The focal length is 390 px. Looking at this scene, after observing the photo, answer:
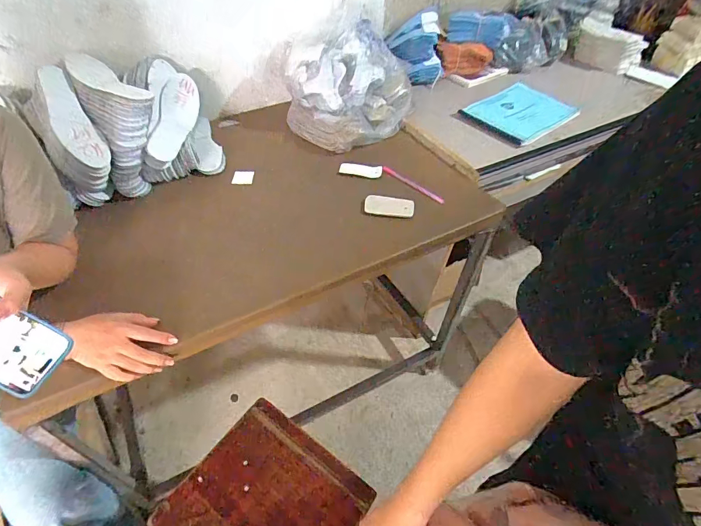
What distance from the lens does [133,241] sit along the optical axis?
875 mm

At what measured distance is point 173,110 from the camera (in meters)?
0.933

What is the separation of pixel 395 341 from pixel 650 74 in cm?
124.0

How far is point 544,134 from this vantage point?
112.5 centimetres

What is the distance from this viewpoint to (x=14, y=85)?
82.1 centimetres

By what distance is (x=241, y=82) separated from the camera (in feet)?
3.687

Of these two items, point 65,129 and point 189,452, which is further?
point 189,452

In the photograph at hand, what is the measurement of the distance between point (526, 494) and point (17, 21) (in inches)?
53.93

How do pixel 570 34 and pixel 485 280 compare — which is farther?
pixel 485 280

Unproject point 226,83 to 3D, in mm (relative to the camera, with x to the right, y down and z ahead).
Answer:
(-369, -527, 1124)

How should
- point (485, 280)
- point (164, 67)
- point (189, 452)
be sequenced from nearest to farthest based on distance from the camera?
point (164, 67)
point (189, 452)
point (485, 280)

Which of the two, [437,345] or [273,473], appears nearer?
[273,473]

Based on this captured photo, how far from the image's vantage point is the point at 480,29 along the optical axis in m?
1.283

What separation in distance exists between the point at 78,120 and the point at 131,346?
0.539 metres

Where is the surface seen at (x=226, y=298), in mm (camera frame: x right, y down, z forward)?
(-324, 91, 986)

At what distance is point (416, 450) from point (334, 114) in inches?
41.94

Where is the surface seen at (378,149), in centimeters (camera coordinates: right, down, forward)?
(6.9, -29.7, 104.3)

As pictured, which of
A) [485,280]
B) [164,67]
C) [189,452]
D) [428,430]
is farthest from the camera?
[485,280]

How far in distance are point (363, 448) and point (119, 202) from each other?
1.015 m

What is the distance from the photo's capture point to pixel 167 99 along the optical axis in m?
0.919

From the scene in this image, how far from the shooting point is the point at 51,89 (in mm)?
788

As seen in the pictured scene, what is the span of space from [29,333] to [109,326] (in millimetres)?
146

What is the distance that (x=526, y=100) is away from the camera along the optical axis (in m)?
1.244
